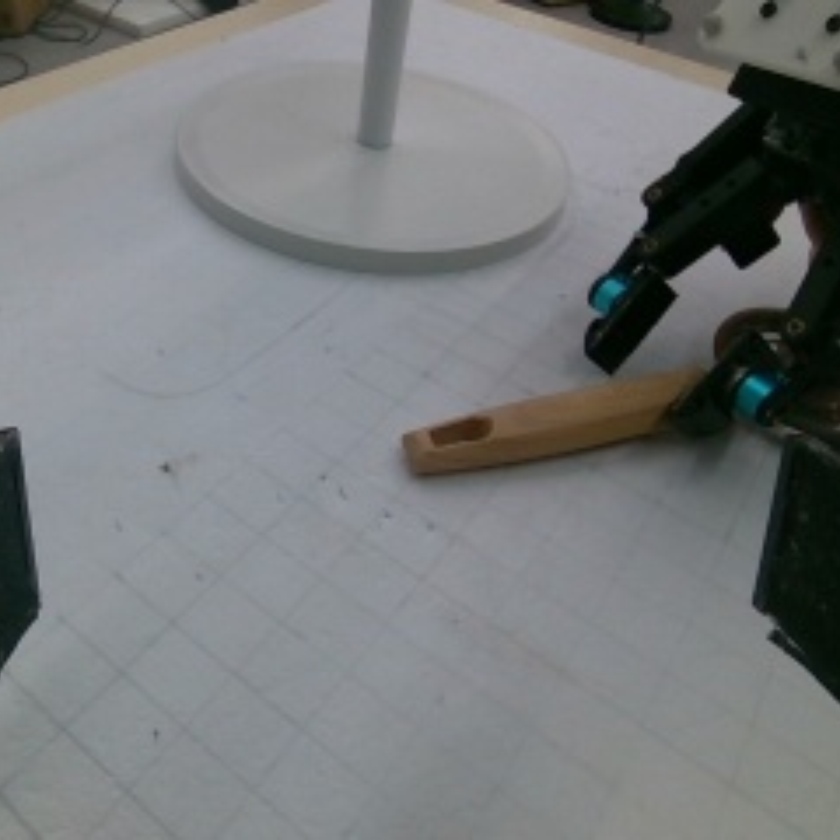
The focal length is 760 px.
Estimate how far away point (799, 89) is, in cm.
22.8
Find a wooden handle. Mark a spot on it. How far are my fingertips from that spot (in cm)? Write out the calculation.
Where the fingertips would meet: at (383, 470), depth ≈ 11.4 cm
Wooden handle: at (558, 425), depth ≈ 26.2 cm
Ahead = object depth − fingertip depth = 26.2 − 11.4 = 14.8 cm
Right of the fingertips ≈ 7.3 cm
Down from the fingertips ≈ -0.6 cm
Straight-line distance = √(ahead² + right² + down²) = √(14.8² + 7.3² + (-0.6)²) = 16.5 cm
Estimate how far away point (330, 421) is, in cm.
27.6
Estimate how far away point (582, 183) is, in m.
0.415
